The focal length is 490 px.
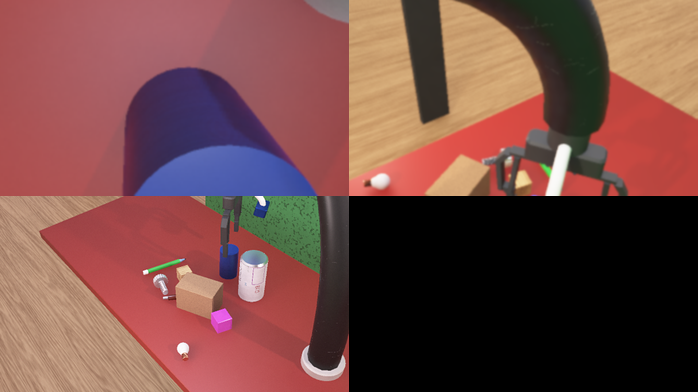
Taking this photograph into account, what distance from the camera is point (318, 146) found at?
210 millimetres

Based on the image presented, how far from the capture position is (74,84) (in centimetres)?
19.3

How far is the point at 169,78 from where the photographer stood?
18.1cm

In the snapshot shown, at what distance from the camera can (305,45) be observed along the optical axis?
0.20 m

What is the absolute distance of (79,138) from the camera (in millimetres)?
200

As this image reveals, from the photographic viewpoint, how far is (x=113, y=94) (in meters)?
0.20
